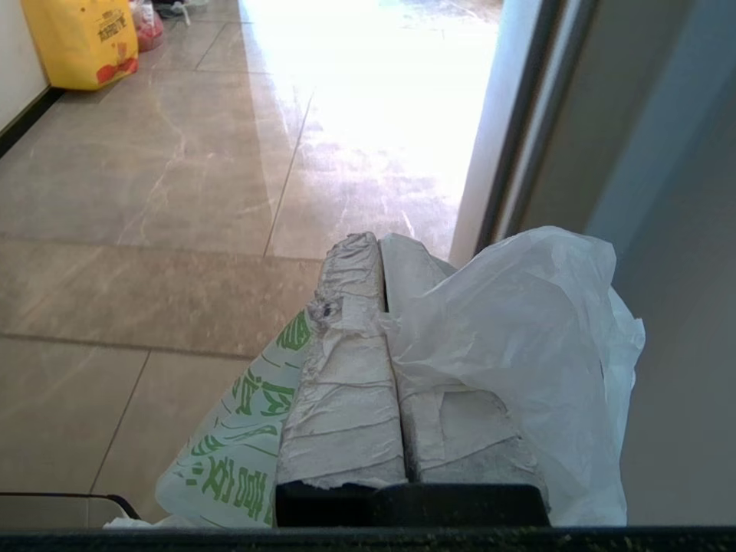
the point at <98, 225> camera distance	108 centimetres.
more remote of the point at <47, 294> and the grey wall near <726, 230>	The point at <47, 294>.
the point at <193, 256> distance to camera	103 centimetres.
